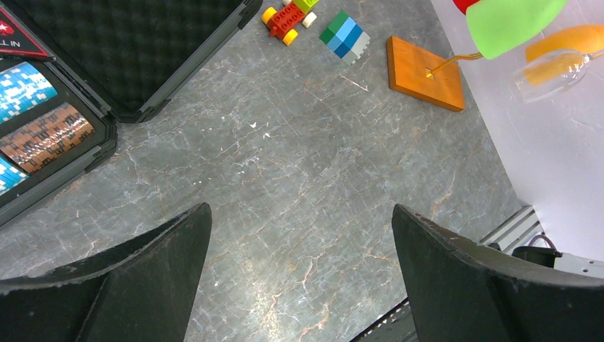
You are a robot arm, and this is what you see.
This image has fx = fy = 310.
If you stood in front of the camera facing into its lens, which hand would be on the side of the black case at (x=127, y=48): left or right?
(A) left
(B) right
B

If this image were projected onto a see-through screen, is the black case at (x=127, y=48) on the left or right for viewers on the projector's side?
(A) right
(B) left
B

